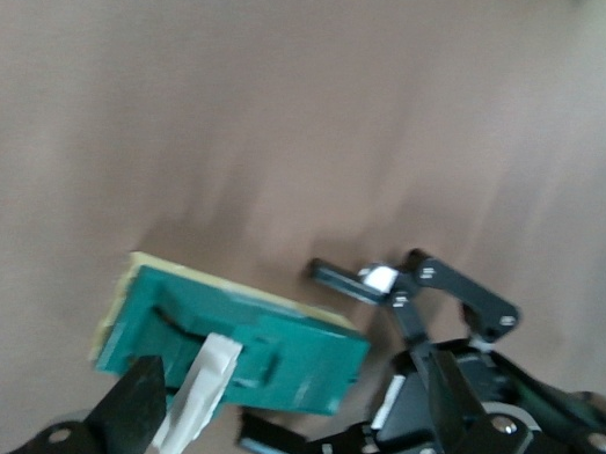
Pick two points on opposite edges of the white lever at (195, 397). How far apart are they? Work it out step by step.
Physical span ≈ 1.4 cm
Edge pixels: (179, 390), (216, 408)
Span in the image = √((216 - 179)² + (408 - 390)²) = 41 px
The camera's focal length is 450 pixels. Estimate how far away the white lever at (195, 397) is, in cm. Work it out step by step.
Depth = focal length × physical span / span in the image = 450 × 1.4 / 41 = 15.4 cm
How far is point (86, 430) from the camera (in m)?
0.106
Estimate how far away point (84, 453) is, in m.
0.094
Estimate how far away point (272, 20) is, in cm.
19.6
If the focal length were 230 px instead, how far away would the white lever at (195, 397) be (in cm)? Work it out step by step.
Depth = focal length × physical span / span in the image = 230 × 1.4 / 41 = 7.9 cm
